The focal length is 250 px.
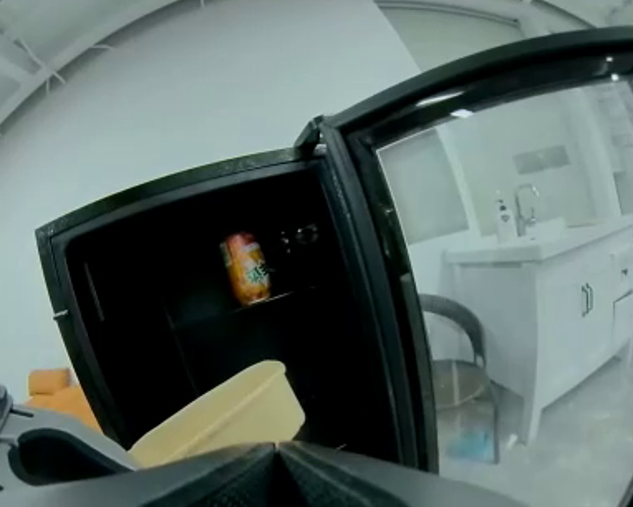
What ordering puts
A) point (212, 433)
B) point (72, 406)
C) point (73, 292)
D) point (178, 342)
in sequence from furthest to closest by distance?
point (72, 406) > point (178, 342) > point (73, 292) > point (212, 433)

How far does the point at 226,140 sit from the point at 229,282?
936mm

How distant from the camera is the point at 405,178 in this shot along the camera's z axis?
26.7cm

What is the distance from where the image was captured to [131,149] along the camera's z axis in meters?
1.01

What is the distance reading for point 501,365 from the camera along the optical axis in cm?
23.0

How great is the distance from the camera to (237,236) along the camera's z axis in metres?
0.38

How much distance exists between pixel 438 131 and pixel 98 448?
1.271ft

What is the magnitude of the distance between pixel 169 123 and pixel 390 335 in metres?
1.31

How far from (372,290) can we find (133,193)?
0.28m

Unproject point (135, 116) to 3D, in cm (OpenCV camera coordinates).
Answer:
(-84.4, -73.5, 103.0)

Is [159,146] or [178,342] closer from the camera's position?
[178,342]

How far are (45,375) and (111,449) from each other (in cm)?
174.8

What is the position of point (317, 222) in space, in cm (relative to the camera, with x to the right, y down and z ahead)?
(0.1, -3.9, 32.8)

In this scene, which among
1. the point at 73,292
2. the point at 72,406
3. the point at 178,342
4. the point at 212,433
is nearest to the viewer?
the point at 212,433

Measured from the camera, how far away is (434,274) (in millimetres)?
260

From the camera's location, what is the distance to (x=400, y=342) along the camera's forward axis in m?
0.25

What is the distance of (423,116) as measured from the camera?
0.792ft

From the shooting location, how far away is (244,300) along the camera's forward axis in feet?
1.20

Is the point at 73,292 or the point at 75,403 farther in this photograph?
the point at 75,403

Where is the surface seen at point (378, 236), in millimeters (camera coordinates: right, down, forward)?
(63, -19, 262)

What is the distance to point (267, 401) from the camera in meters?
0.16

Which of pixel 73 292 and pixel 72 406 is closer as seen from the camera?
pixel 73 292

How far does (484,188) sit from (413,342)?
17.0 centimetres
